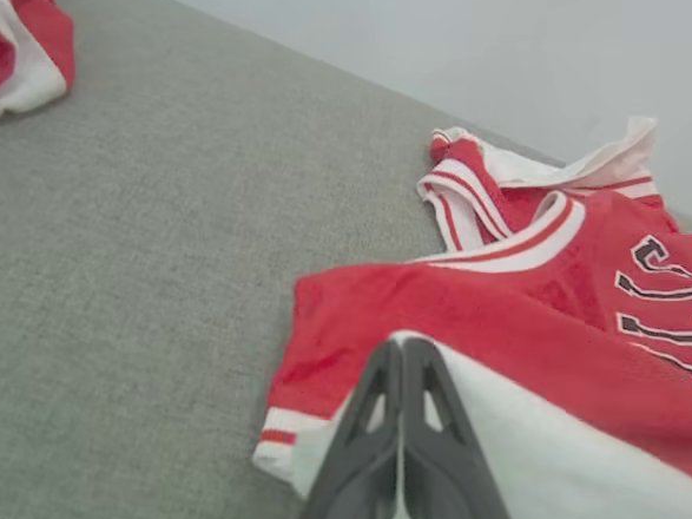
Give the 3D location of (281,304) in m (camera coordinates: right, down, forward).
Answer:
(-0.022, 0.016, 0.205)

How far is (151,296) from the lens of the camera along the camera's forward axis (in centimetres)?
19.2

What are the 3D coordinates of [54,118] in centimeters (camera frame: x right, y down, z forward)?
(-11.6, -5.6, 24.9)

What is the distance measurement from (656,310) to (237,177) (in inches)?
7.93

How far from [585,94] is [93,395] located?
1.901 ft

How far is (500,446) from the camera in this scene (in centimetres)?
11.9

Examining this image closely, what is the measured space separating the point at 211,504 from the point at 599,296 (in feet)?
0.64

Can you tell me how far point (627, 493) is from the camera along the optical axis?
0.12 metres

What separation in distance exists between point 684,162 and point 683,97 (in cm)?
7.4

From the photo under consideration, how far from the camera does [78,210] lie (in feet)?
0.69

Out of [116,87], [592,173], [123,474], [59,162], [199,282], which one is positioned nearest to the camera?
[123,474]

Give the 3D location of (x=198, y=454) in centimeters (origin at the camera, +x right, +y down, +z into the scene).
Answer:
(-4.1, 5.4, 15.7)

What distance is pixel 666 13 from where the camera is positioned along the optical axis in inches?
21.77

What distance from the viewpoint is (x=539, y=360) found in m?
0.18

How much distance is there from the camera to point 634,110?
1.967ft

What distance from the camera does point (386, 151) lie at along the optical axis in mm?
323

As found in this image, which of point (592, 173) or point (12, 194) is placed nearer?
point (12, 194)

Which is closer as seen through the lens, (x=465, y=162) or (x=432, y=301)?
(x=432, y=301)

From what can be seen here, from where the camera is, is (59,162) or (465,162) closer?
(59,162)

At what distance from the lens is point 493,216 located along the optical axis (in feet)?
0.90

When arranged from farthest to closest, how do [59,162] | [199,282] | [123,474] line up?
[59,162] > [199,282] > [123,474]

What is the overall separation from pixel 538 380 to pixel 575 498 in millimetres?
64

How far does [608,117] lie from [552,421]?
0.57 m
